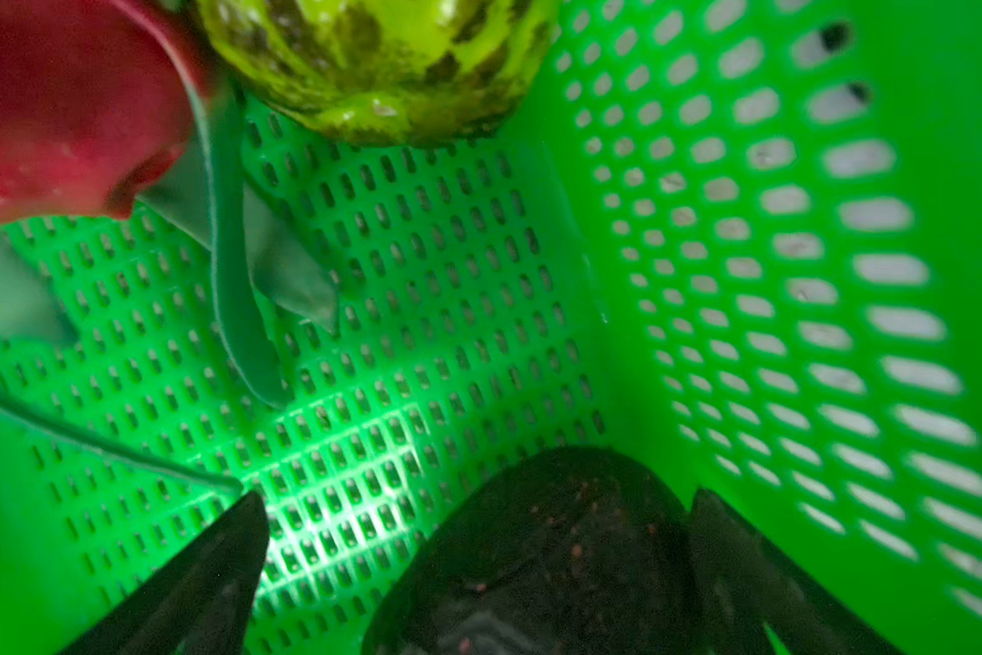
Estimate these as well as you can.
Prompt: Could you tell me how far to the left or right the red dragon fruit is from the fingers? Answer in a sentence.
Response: Measured sideways from the fingers, the position of the red dragon fruit is 7 cm to the left.

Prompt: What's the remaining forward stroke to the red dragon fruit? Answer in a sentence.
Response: The red dragon fruit lies ahead of the gripper tips, along the gripper axis, by 1 cm.

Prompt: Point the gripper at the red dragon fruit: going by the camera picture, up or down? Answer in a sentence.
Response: Aiming the end effector at the red dragon fruit requires, in the camera image, a move up.

